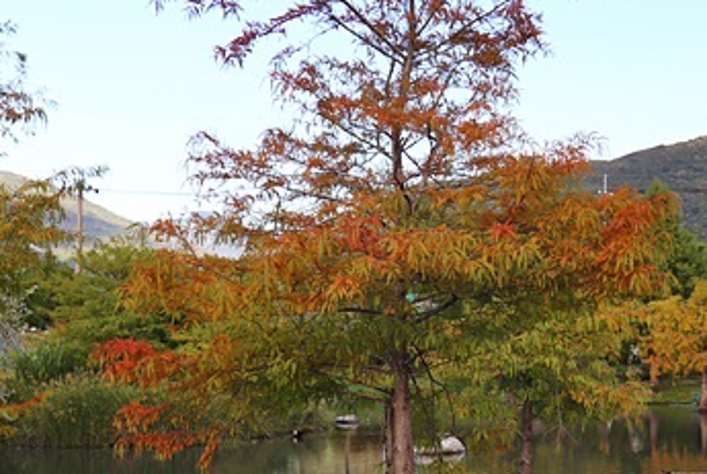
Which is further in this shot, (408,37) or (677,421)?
(677,421)

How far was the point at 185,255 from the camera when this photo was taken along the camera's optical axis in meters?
16.0

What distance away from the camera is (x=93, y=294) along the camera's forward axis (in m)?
63.2

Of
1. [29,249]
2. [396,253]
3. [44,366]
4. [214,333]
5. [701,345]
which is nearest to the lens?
[396,253]

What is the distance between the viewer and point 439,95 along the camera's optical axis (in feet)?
53.7

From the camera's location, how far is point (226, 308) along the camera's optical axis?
1488 cm

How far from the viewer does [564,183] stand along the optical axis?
52.6 ft

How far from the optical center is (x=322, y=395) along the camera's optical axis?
16.9 meters

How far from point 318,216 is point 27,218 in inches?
342

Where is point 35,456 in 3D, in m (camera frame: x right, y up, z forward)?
(-12.83, -8.91, 50.13)

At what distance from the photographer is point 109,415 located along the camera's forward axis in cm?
5284

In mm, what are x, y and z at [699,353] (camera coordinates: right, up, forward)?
(19574, -6560, 67621)

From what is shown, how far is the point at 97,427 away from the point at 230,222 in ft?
126

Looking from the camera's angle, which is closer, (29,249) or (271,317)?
(271,317)

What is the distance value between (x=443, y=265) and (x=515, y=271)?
3.79 ft

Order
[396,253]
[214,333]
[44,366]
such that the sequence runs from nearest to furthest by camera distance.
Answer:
[396,253] < [214,333] < [44,366]

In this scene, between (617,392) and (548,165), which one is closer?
(548,165)

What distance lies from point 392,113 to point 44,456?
38271mm

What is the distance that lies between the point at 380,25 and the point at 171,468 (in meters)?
33.2

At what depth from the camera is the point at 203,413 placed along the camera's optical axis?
17.0 metres

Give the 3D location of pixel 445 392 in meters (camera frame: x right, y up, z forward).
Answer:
(1.34, -2.25, 17.54)

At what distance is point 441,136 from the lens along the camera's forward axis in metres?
16.0

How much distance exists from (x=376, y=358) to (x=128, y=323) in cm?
4762
